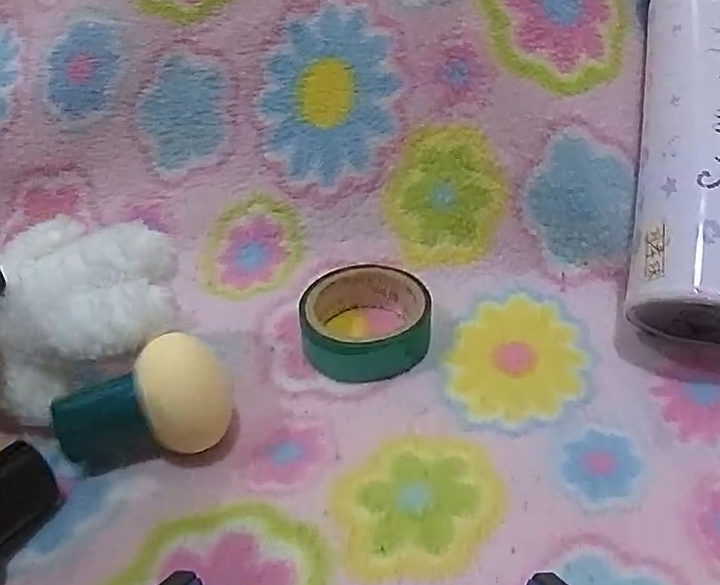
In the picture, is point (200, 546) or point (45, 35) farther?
point (45, 35)

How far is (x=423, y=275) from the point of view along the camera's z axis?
0.939 feet

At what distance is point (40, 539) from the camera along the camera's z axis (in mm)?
197

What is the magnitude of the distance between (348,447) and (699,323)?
0.419ft

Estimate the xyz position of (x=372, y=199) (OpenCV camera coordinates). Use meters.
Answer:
(0.005, -0.038, 0.296)

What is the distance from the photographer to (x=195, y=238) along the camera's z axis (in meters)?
0.312

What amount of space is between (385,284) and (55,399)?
0.126m

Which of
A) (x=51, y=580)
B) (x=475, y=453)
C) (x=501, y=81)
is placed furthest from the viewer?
(x=501, y=81)

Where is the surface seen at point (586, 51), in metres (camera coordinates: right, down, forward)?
(0.089, -0.098, 0.270)

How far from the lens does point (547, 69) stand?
0.269 meters

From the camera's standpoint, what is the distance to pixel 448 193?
28.8 centimetres

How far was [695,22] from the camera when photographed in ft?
0.798

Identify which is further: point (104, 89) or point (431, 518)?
point (104, 89)

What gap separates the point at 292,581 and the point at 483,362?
106 mm

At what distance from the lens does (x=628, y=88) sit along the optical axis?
0.892 feet

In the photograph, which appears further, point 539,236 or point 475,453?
point 539,236

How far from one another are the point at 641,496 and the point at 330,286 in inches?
5.25

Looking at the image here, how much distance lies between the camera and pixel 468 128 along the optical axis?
0.281 m

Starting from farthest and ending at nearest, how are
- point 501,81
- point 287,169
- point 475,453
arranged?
1. point 287,169
2. point 501,81
3. point 475,453

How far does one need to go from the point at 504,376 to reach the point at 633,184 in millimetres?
94

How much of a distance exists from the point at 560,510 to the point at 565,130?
0.488ft

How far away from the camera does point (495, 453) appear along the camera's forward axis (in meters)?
0.214

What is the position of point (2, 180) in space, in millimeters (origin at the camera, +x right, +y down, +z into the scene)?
(-176, -61, 327)
